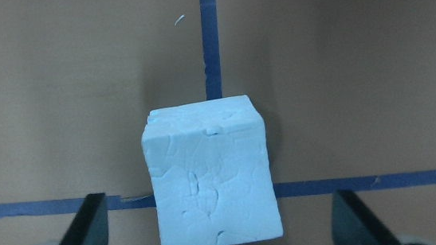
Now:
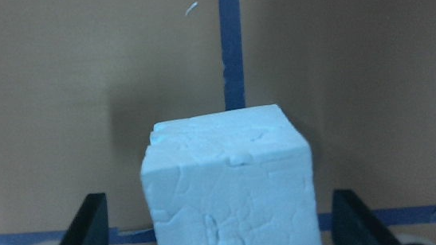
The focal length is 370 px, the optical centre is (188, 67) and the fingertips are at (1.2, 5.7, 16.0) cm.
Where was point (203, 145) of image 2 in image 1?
[187, 123]
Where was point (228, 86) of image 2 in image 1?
[208, 81]
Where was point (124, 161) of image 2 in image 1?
[128, 140]
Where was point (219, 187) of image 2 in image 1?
[199, 151]
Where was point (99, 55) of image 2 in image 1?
[107, 56]
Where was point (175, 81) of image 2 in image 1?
[167, 77]
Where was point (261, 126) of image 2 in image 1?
[231, 109]
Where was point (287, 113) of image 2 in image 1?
[253, 101]
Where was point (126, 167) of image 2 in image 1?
[129, 146]
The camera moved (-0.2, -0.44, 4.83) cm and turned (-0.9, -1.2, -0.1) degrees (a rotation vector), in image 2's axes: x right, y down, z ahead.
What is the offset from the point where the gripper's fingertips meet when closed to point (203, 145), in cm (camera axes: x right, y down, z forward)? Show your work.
In image 1: (187, 123)
Lens distortion: small
With the camera's turn undone = (187, 123) rotated by (0.9, 1.2, 0.1) degrees = (195, 117)
Shift in y = 117 − 145 = -28 px
Pixels from centre = 117 − 67 = 50 px
Depth = (focal length × move down − pixels from centre × move ahead) ÷ shift = (370 × (-0.44) − 50 × 4.83) ÷ (-28) = (-162.8 − 241.5) ÷ (-28) = -404.3 ÷ (-28) = 14.4 cm
Right of the camera = (x − centre x) × depth ÷ focal length = (203 − 188) × 14.4 ÷ 370 = 0.6 cm
Down from the camera = (y − centre y) × depth ÷ focal length = (145 − 67) × 14.4 ÷ 370 = 3.0 cm
From the fingertips = (right, down, depth) − fingertips = (0.6, 3.0, 14.4) − (1.2, 5.7, 16.0) = (-0.6, -2.7, -1.6) cm
If I closed now, would that point be between the fingertips? no
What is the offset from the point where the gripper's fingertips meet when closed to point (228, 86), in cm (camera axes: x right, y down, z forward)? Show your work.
In image 1: (208, 81)
Lens distortion: small
With the camera's turn undone = (208, 81) rotated by (0.9, 1.2, 0.1) degrees = (216, 75)
Shift in x = 216 − 228 = -12 px
Pixels from centre = 216 − 188 = 28 px
Depth = (focal length × move right − pixels from centre × move ahead) ÷ shift = (370 × (-0.2) − 28 × 4.83) ÷ (-12) = (-74 − 135.24) ÷ (-12) = -209.24 ÷ (-12) = 17.4 cm
Right of the camera = (x − centre x) × depth ÷ focal length = (228 − 188) × 17.4 ÷ 370 = 1.9 cm
Down from the camera = (y − centre y) × depth ÷ focal length = (86 − 67) × 17.4 ÷ 370 = 0.9 cm
From the fingertips = (right, down, depth) − fingertips = (1.9, 0.9, 17.4) − (1.2, 5.7, 16.0) = (0.7, -4.8, 1.4) cm
If I closed now, would that point be between the fingertips? no
